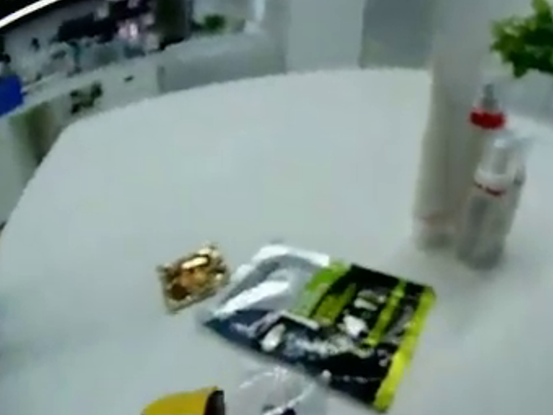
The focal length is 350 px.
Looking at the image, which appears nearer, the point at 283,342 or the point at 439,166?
the point at 283,342

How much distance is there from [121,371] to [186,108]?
2.358ft

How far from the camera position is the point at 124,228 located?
1.273 ft

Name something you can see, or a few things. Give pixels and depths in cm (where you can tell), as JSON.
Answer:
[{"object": "white round table", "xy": [127, 218], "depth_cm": 40.5}, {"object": "small clear packet", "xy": [275, 414]}, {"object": "gold wrapper", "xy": [192, 275], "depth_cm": 30.4}, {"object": "potted plant", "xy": [552, 41], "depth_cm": 67.3}]

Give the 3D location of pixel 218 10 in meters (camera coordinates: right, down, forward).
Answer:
(-1.255, -3.360, 5.288)

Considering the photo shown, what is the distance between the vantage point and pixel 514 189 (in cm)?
24.4

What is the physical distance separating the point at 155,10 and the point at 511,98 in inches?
149.89

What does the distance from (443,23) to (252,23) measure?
8.095ft

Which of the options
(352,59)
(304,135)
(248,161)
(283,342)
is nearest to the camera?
(283,342)

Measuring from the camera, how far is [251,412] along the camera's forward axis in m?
0.189

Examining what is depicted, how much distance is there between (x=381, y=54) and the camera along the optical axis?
317.6cm

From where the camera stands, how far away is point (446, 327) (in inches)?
8.78

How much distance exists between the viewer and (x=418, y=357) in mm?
206

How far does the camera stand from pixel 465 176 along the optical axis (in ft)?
0.914

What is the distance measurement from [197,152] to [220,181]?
5.21 inches

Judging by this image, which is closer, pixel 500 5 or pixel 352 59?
pixel 500 5

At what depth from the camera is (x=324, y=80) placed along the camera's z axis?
40.01 inches

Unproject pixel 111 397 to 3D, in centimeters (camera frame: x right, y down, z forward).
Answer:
(-13.3, 12.7, 20.4)
